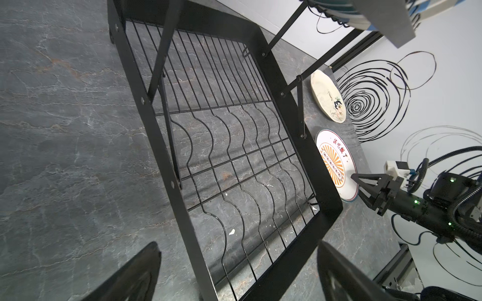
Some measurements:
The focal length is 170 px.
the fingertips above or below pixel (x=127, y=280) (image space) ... Above.
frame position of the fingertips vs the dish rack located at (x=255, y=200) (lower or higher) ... Lower.
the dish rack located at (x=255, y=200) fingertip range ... 20.5 cm.
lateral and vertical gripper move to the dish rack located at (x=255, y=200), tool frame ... Right by 3.0 cm; down by 11.4 cm.
